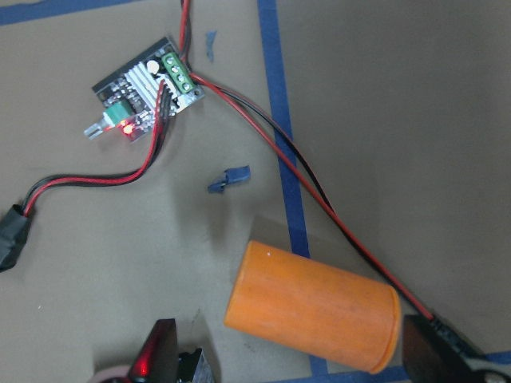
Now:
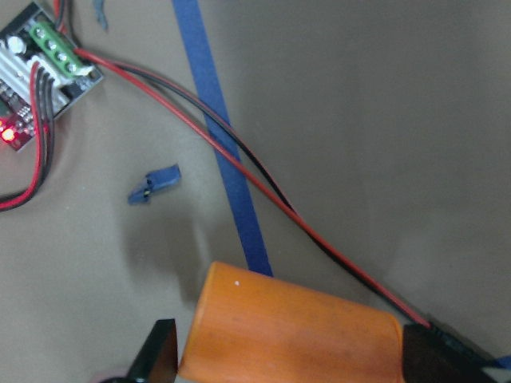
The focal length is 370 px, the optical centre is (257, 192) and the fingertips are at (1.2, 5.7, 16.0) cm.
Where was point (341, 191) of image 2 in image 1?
[371, 199]
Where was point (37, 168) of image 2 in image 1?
[149, 156]
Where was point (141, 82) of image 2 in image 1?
[232, 101]
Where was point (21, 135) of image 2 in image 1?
[137, 130]
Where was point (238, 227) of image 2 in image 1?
[288, 219]
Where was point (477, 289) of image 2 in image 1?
[474, 293]
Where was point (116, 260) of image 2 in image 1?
[191, 234]
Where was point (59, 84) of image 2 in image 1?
[175, 97]
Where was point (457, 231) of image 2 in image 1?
[460, 243]
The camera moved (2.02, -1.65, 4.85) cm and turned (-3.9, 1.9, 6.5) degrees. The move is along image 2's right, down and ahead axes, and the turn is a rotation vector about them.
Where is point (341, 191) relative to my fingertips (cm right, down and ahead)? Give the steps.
Same point in image 1: (371, 199)
Lens distortion: small
Without the rotation = (371, 199) rotated by (3.9, -1.9, -6.5) degrees = (357, 162)
Disparity in y = 162 - 191 = -29 px
Pixels from centre = 162 - 192 = -30 px
Depth = (focal length * move down - pixels from centre * move ahead) / disparity = (370 * (-1.65) - (-30) * 4.85) / (-29) = (-610.5 - (-145.5)) / (-29) = -465 / (-29) = 16.0 cm
Right of the camera = (x - centre x) * depth / focal length = (341 - 257) * 16.0 / 370 = 3.6 cm
Down from the camera = (y - centre y) * depth / focal length = (191 - 192) * 16.0 / 370 = 0.0 cm
From the fingertips = (right, down, depth) - fingertips = (3.6, 0.0, 16.0) - (1.2, 5.7, 16.0) = (2.4, -5.7, 0.0) cm
Is that point where the fingertips would close? no
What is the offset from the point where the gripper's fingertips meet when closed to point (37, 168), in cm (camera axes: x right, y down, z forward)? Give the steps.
Same point in image 1: (149, 156)
Lens distortion: small
Without the rotation = (149, 156) rotated by (3.9, -1.9, -6.5) degrees = (130, 143)
Disparity in x = 130 - 37 = 93 px
Pixels from centre = 130 - 257 = -127 px
Depth = (focal length * move right - pixels from centre * move ahead) / disparity = (370 * 2.02 - (-127) * 4.85) / 93 = (747.4 - (-615.95)) / 93 = 1363.35 / 93 = 14.7 cm
Right of the camera = (x - centre x) * depth / focal length = (37 - 257) * 14.7 / 370 = -8.7 cm
Down from the camera = (y - centre y) * depth / focal length = (168 - 192) * 14.7 / 370 = -1.0 cm
From the fingertips = (right, down, depth) - fingertips = (-8.7, -1.0, 14.7) - (1.2, 5.7, 16.0) = (-9.9, -6.7, -1.3) cm
Is that point where the fingertips would close? no
